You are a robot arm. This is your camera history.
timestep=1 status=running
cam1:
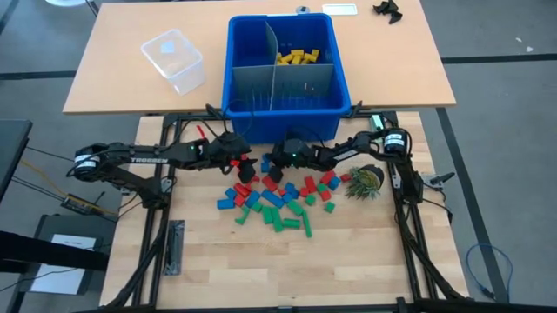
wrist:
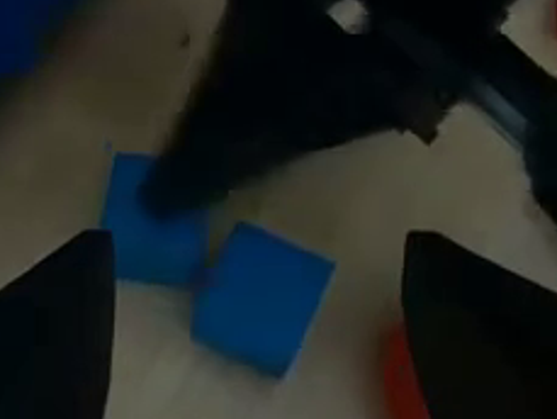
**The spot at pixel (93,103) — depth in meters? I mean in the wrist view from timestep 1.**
0.264

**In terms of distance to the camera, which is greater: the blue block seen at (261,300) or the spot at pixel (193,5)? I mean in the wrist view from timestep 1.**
spot at pixel (193,5)

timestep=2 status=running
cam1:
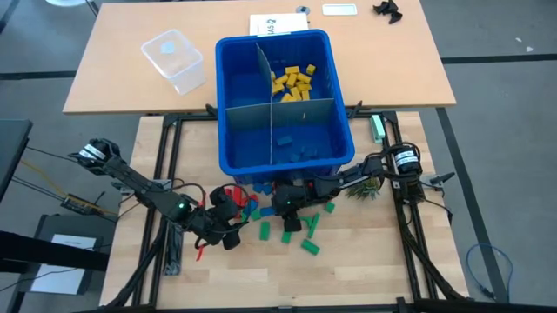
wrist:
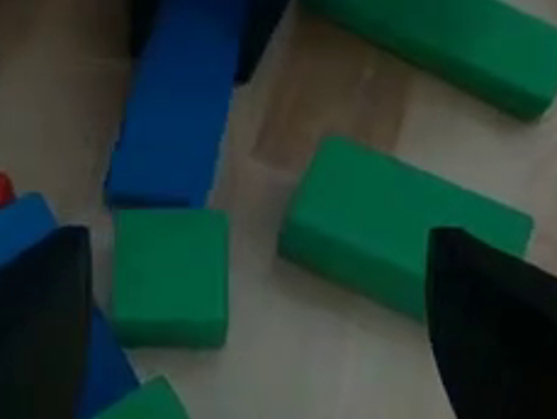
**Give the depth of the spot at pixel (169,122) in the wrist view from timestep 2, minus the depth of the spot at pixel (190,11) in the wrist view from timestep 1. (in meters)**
-0.055

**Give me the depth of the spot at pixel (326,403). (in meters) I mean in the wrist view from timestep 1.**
0.235

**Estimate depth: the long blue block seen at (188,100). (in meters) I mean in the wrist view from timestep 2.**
0.232

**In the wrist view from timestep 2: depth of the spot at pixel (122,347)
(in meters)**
0.217

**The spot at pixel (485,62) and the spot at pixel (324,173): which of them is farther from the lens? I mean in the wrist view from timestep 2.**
spot at pixel (485,62)

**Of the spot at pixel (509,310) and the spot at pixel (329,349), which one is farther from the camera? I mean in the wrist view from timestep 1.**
spot at pixel (329,349)

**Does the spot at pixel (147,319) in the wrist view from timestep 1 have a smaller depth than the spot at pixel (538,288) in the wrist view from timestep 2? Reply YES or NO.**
NO

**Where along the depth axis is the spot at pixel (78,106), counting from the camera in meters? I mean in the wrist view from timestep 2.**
0.249

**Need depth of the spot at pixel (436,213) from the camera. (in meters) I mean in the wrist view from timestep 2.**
0.214

